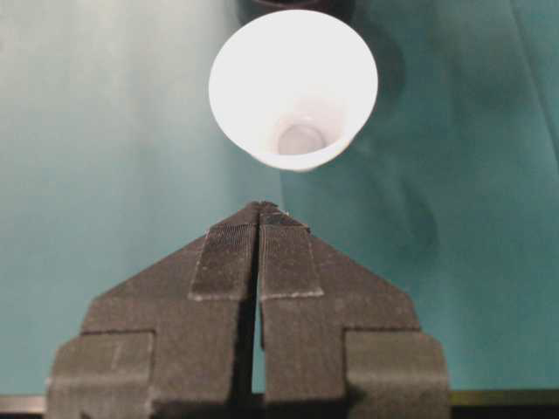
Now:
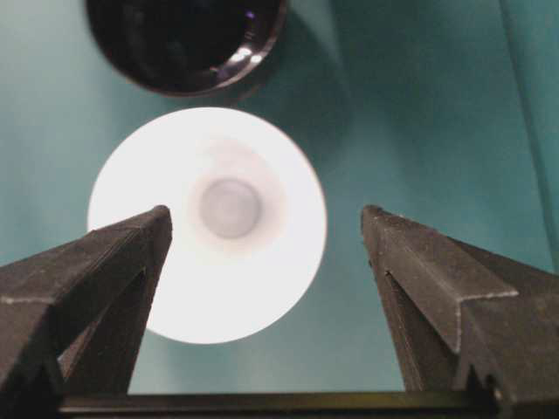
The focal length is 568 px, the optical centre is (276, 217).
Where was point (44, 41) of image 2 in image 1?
[191, 18]
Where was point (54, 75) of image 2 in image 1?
[192, 39]
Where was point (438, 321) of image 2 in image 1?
on the gripper
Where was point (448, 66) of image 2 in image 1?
[484, 45]
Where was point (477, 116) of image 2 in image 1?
[506, 80]
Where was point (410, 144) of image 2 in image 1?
[451, 97]
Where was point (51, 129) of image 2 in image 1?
[182, 73]
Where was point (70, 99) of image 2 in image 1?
[200, 54]
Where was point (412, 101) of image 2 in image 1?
[454, 67]
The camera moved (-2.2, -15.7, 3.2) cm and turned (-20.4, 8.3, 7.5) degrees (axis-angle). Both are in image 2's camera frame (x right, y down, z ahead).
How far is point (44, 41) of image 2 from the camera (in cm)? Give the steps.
Same point in image 1: (191, 18)
Lens distortion: small
Corrected for the turn = (191, 18) rotated by (20.4, -8.3, -7.5) degrees = (25, -246)
Parallax in y = -246 − 41 = -287 px
Pixels from centre = -246 − 217 = -463 px
Depth = (focal length × move down − pixels from centre × move ahead) ÷ parallax = (568 × (-15.7) − (-463) × 3.2) ÷ (-287) = (-8917.6 − (-1481.6)) ÷ (-287) = -7436 ÷ (-287) = 25.9 cm
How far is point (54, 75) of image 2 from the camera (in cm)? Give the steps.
Same point in image 1: (192, 39)
Lens distortion: small
Corrected for the turn = (192, 39) rotated by (20.4, -8.3, -7.5) degrees = (33, -214)
Parallax in y = -214 − 75 = -289 px
Pixels from centre = -214 − 217 = -431 px
Depth = (focal length × move down − pixels from centre × move ahead) ÷ parallax = (568 × (-15.7) − (-431) × 3.2) ÷ (-289) = (-8917.6 − (-1379.2)) ÷ (-289) = -7538.4 ÷ (-289) = 26.1 cm
